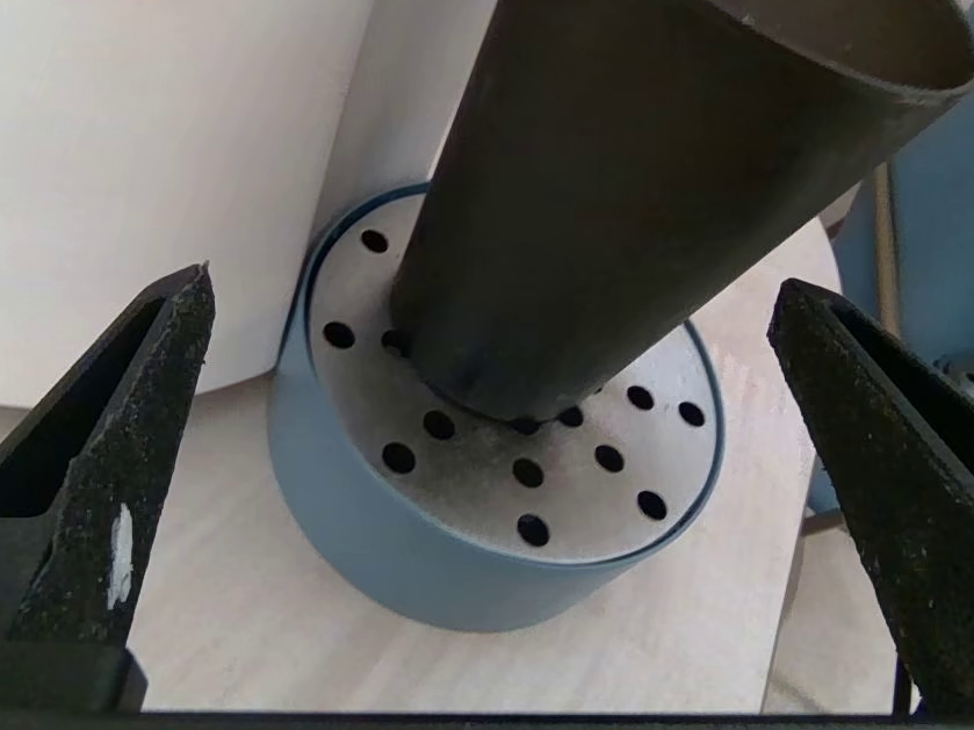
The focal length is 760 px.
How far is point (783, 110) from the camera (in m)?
0.101
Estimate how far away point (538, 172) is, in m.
0.127
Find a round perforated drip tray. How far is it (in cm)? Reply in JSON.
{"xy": [426, 556], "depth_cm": 17.3}
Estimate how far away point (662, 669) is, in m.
0.213
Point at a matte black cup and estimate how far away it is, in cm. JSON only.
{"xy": [646, 151], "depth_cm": 11.3}
